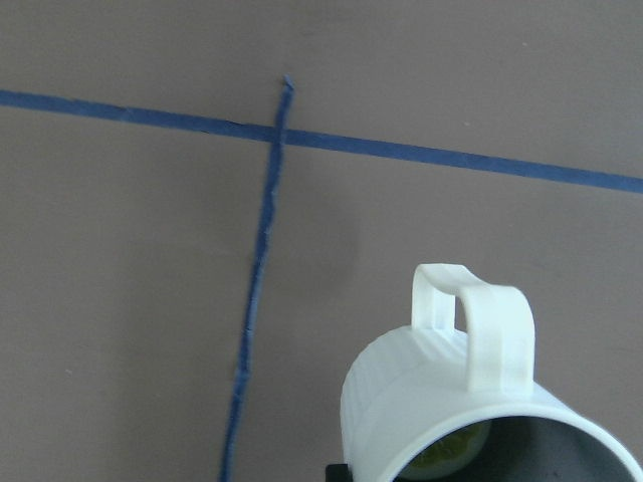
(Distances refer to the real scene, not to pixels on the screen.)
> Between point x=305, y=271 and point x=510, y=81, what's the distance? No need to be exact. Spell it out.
eighteen centimetres
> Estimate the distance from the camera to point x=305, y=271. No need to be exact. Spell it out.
thirty-one centimetres
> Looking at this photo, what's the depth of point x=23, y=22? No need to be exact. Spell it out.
twenty-eight centimetres
